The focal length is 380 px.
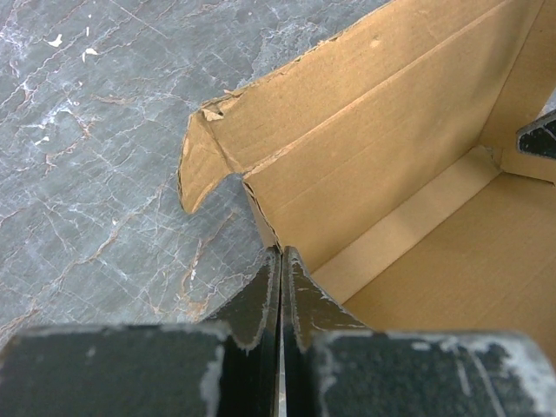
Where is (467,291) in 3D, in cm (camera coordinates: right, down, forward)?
(10.8, 4.7, 21.0)

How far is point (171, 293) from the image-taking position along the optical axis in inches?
9.35

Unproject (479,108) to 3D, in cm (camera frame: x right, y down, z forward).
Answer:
(13.0, -6.4, 23.6)

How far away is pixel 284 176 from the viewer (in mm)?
147

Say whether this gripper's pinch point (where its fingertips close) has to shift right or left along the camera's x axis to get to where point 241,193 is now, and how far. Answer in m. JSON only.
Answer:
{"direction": "left", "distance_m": 0.026}

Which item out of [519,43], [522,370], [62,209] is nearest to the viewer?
[522,370]

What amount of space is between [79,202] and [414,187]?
0.224 meters

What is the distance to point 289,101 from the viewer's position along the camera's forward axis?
4.85 inches

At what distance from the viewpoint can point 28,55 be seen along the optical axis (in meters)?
0.267

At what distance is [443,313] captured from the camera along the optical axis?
20.5 cm

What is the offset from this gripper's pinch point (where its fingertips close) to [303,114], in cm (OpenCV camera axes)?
(0.7, -5.2, -1.7)

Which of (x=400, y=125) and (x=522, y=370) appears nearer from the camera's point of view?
(x=522, y=370)

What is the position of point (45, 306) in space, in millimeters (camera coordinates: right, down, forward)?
(-140, 59, 228)

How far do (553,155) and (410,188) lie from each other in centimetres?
9.2

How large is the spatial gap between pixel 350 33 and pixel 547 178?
0.678 feet

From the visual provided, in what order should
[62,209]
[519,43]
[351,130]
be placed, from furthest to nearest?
[62,209]
[519,43]
[351,130]

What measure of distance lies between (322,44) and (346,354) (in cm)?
10.9

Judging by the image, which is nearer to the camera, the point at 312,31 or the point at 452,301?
the point at 452,301

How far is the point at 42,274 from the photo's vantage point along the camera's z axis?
0.762 ft

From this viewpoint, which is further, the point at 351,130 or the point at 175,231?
the point at 175,231

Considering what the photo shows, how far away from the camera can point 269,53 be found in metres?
0.289

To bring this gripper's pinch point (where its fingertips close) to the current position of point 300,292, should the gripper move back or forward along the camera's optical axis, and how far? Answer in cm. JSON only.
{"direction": "back", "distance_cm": 5.2}

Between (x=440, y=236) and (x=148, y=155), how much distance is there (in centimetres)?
20.8

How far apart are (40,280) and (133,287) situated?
2.18 inches

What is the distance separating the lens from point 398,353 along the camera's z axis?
3.2cm

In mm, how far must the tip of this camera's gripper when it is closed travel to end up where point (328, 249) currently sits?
92

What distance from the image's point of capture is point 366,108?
15.3 cm
